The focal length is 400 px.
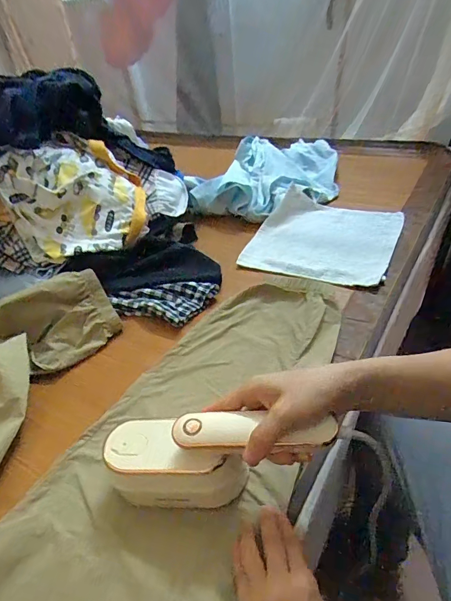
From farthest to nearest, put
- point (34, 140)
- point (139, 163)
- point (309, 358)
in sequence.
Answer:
point (139, 163) → point (34, 140) → point (309, 358)

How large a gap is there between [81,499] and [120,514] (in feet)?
0.16

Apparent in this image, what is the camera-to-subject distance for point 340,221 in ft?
2.60

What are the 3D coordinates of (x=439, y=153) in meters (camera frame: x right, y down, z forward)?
(0.479, -0.325, 0.994)

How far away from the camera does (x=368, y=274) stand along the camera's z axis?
645 mm

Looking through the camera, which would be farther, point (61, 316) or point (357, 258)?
point (357, 258)

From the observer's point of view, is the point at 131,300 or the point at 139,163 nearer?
the point at 131,300

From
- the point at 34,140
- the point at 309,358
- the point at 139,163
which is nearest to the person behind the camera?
the point at 309,358

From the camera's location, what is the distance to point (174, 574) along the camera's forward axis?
324mm

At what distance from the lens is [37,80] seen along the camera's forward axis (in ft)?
2.11

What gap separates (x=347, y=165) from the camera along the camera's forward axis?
98.6 cm

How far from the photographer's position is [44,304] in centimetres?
57.4

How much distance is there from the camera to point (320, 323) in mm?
555

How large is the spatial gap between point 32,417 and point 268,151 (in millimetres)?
733

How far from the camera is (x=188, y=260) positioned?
0.68 meters

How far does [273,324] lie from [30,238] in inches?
15.78

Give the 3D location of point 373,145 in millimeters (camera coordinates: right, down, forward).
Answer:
(343, -355, 1017)

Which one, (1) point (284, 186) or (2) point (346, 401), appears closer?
(2) point (346, 401)

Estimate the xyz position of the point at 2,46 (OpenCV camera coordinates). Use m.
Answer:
(-0.753, -0.844, 1.391)

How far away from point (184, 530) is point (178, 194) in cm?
63.3

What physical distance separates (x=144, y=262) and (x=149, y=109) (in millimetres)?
1389

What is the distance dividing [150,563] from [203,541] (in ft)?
0.17

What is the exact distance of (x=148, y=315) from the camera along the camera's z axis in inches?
24.66
